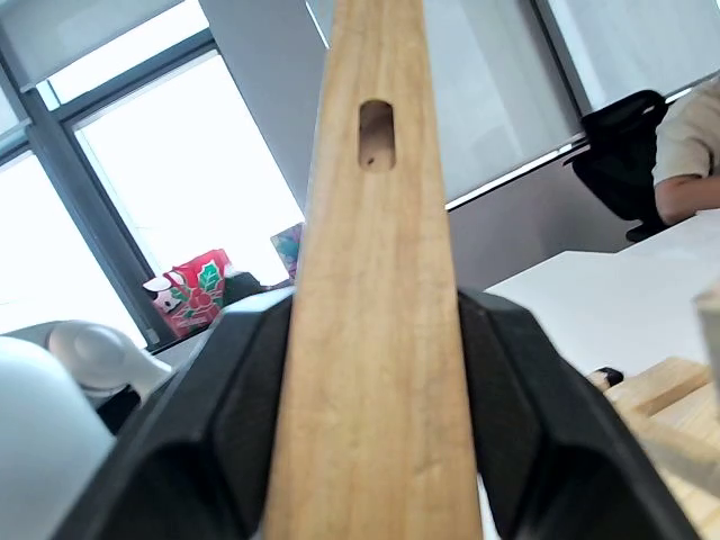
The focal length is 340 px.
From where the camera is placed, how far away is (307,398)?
0.237 feet

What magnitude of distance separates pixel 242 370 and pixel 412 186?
6.4 cm

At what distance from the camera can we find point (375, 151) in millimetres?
100

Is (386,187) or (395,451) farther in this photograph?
(386,187)

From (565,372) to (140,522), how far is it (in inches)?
2.84

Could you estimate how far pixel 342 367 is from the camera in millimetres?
75

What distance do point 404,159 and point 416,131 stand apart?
1.0 centimetres

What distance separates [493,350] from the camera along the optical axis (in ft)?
0.21

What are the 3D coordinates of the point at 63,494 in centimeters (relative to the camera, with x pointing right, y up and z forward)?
(-15.3, -10.5, 17.0)

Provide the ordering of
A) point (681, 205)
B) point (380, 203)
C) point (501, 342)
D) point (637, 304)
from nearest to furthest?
point (501, 342)
point (380, 203)
point (637, 304)
point (681, 205)

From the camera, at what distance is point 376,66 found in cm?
10.5

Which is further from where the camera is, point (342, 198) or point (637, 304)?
point (637, 304)

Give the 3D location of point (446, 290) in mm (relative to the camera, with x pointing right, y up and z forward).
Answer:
(20, -1, 82)

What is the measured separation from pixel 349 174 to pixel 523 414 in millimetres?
71

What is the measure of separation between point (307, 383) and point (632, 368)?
464 millimetres

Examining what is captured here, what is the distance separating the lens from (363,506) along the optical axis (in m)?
0.07

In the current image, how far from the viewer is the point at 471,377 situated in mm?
73

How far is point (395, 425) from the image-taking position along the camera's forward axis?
0.229ft

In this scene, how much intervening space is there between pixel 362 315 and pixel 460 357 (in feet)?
0.08

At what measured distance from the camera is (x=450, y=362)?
0.07m

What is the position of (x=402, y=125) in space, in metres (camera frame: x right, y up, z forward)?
(0.011, 0.047, 0.098)

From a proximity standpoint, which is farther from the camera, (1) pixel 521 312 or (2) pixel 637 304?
(2) pixel 637 304

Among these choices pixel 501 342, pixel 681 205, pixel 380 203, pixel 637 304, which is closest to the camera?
pixel 501 342
